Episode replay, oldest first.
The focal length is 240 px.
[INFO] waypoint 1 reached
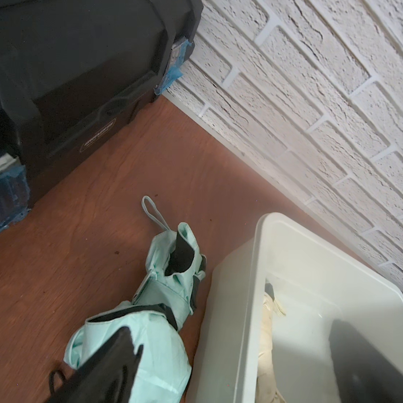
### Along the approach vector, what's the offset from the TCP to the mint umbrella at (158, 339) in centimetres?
7.6

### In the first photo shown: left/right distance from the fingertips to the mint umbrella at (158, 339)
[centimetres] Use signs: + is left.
+6.9

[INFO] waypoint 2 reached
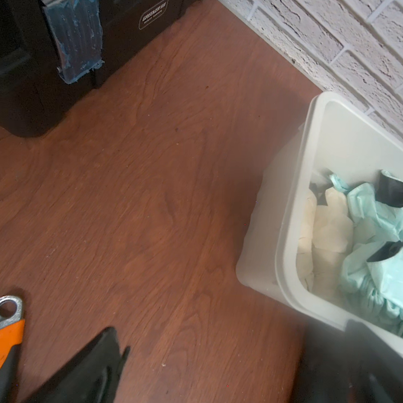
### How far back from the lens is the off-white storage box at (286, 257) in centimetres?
18.0

